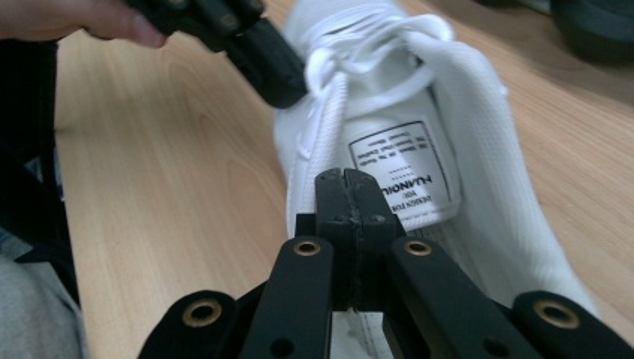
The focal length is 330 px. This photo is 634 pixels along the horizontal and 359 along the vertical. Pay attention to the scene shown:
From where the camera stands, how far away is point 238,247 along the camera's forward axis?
0.199 meters

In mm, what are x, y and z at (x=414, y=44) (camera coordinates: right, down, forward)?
(38, -51, 123)

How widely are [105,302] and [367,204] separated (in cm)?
19.9

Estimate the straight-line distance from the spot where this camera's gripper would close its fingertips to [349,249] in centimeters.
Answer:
3.4

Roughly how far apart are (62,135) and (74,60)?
0.387 ft

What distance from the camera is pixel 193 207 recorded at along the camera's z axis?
0.729 ft

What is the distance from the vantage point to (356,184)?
0.320 feet

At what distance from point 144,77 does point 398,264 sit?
1.076 feet

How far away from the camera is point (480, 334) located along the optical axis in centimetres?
4.9

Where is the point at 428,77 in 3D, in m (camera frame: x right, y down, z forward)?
(0.045, -0.041, 0.131)

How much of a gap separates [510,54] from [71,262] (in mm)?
345

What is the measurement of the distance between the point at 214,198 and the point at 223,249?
0.039 m

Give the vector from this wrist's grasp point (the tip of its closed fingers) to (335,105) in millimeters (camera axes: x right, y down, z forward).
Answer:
(-1, -36, 18)

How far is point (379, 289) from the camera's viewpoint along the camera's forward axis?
0.260 feet

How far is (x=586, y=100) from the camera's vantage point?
0.641 feet

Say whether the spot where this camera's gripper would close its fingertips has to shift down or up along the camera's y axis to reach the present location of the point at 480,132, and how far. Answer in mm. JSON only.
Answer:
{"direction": "up", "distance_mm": 21}

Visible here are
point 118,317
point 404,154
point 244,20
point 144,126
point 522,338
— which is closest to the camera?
point 522,338

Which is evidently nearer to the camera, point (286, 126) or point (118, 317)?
point (286, 126)

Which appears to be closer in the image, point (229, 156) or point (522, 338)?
point (522, 338)

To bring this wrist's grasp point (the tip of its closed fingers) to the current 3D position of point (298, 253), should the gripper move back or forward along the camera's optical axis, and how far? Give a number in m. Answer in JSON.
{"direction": "back", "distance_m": 0.042}

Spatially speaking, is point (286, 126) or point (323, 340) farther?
point (286, 126)

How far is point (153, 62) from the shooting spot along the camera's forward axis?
32.3 centimetres

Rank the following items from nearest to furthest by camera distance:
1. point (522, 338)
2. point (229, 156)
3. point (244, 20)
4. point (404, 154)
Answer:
point (522, 338)
point (404, 154)
point (244, 20)
point (229, 156)

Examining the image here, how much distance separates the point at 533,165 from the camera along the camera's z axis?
0.601ft

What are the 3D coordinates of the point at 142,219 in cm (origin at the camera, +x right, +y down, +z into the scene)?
(-12.2, 2.8, 22.7)

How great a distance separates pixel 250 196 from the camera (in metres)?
0.216
